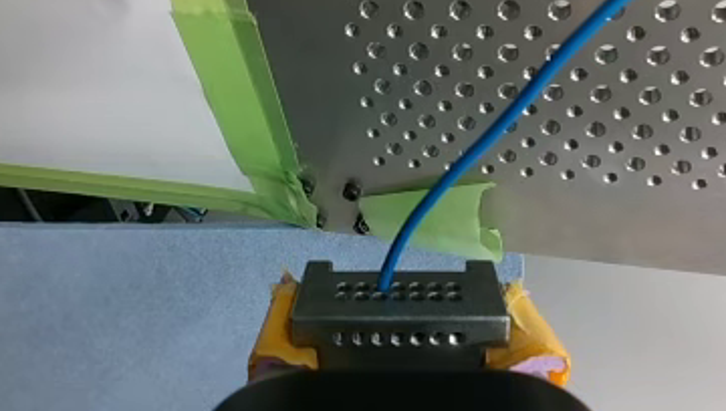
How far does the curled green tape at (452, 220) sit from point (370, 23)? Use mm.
124
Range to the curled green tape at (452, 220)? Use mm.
346
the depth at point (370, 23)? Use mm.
277
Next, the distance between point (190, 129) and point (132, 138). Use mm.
50
